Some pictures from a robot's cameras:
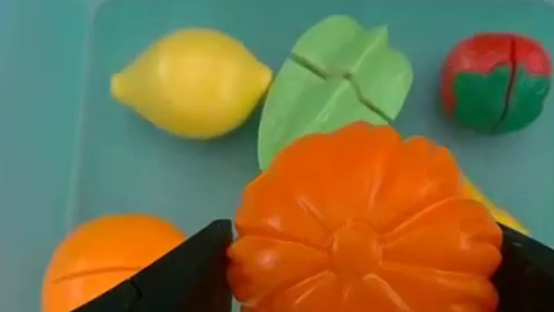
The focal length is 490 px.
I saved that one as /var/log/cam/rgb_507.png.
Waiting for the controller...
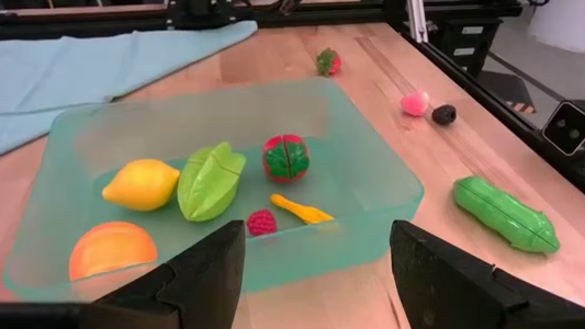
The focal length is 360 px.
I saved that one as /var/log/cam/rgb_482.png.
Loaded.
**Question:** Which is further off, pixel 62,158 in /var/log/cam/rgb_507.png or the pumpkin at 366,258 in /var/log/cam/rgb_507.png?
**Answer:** pixel 62,158 in /var/log/cam/rgb_507.png

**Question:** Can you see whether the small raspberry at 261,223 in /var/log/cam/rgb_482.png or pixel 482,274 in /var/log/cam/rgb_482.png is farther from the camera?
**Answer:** small raspberry at 261,223 in /var/log/cam/rgb_482.png

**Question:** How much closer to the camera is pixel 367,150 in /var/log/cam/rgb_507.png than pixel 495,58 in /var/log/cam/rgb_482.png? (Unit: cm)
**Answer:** 265.2

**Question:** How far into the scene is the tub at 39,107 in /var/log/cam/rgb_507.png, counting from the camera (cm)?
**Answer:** 19.6

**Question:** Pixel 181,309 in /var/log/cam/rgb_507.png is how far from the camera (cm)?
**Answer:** 7.0

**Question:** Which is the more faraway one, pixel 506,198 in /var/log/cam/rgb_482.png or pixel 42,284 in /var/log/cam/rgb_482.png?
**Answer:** pixel 506,198 in /var/log/cam/rgb_482.png

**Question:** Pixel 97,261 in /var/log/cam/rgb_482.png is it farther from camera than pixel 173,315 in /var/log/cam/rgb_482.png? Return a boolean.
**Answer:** true

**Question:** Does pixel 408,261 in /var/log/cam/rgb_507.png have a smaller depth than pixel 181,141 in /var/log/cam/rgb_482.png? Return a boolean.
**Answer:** true

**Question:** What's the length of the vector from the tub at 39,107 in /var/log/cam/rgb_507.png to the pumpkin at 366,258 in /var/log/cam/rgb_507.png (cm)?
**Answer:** 16.8

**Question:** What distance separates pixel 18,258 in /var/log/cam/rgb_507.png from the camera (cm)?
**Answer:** 18.7

